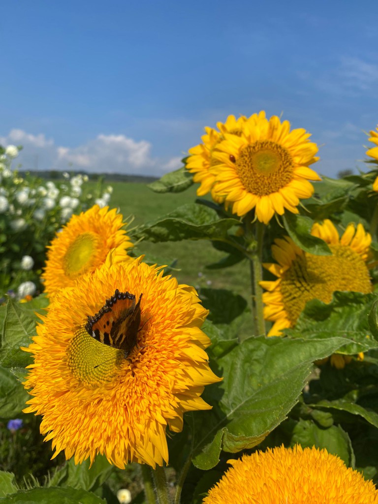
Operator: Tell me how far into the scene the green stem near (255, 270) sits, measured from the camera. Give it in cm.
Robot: Approximately 72.6cm
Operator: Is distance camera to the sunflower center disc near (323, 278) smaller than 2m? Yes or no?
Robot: Yes
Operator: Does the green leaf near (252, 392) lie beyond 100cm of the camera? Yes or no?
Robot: No
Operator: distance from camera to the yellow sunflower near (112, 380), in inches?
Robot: Approximately 20.0in
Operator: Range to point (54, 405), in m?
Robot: Approximately 0.511m
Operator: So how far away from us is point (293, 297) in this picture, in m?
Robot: Approximately 0.724m
